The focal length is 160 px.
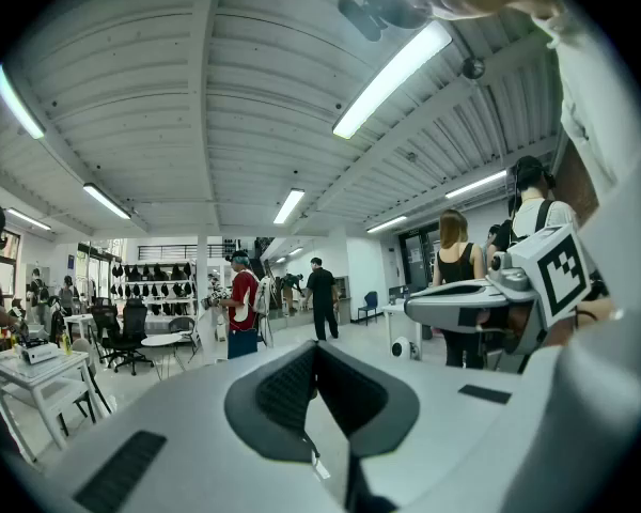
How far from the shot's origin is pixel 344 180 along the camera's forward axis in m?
2.35

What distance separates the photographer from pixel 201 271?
3251 millimetres

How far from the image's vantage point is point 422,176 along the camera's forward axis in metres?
2.46

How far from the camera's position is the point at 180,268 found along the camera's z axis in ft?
8.86

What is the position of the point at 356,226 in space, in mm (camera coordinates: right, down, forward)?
(1029, -876, 4540)

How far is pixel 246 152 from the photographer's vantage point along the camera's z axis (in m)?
1.68

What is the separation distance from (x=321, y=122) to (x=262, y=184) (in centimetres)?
138.2

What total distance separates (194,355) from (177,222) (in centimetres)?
302.1

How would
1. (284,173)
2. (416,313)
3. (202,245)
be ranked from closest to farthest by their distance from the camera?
1. (416,313)
2. (284,173)
3. (202,245)

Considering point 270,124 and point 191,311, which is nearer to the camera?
point 270,124

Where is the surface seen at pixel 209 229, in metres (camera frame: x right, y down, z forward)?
(-2.779, -0.708, 3.518)

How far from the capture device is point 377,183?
2.69 m

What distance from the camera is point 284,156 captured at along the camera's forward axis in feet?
6.15

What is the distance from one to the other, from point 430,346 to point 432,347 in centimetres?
5.5

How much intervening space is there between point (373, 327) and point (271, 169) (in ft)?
12.15

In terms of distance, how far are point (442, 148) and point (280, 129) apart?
7.120 ft

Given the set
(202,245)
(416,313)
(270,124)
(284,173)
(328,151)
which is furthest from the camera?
(202,245)

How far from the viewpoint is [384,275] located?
470.5cm

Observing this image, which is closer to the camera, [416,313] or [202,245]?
[416,313]

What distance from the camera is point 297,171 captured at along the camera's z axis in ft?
7.27

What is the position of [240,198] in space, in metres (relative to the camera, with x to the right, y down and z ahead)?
(-1.463, -1.093, 2.689)

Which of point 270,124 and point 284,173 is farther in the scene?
point 284,173

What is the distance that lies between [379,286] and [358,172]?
11.240 feet
